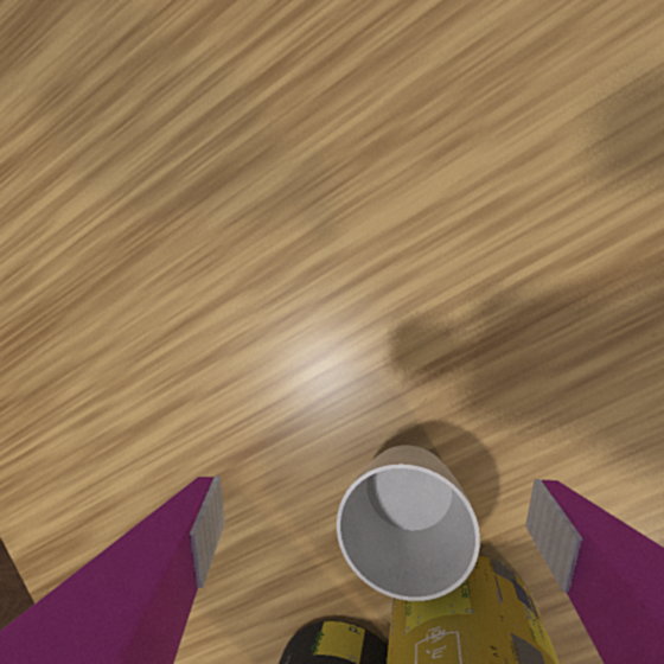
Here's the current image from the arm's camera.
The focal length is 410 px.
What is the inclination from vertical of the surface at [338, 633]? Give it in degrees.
~0°
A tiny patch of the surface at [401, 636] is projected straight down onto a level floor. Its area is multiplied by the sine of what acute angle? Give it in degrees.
~0°
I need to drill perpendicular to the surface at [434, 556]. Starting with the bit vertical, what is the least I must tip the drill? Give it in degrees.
~80°
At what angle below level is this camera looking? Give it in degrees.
~77°
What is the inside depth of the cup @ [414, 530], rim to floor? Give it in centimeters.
~4.1 cm
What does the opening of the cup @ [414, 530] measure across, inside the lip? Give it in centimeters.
~5.7 cm
